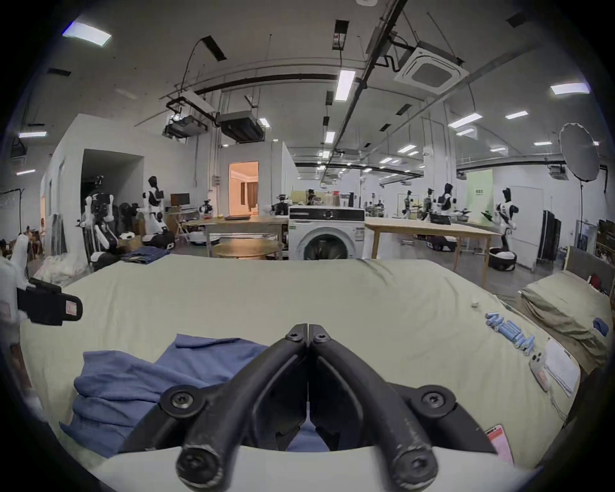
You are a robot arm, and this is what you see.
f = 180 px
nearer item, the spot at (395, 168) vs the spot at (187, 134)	spot at (187, 134)
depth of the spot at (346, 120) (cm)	484
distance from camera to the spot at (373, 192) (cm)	748
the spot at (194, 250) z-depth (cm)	317
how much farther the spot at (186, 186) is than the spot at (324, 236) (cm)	356
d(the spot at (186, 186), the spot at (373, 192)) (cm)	735
